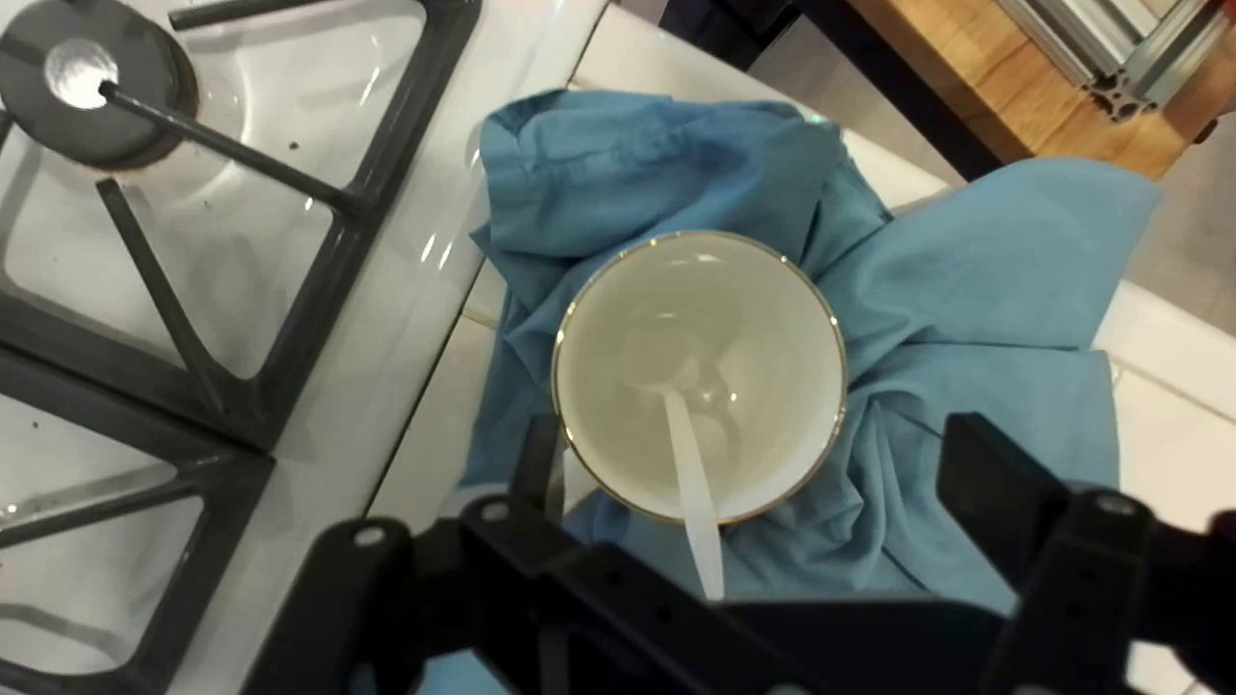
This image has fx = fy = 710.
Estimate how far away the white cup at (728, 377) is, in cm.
22.3
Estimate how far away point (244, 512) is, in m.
0.31
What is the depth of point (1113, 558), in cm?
9.4
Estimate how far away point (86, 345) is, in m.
0.30
